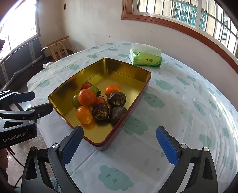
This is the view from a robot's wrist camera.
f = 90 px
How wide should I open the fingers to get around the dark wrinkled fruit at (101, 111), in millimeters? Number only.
35
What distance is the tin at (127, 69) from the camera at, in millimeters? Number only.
284
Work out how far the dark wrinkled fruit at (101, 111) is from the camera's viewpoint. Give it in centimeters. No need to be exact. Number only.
17
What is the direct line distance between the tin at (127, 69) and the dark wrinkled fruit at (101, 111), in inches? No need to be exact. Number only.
7
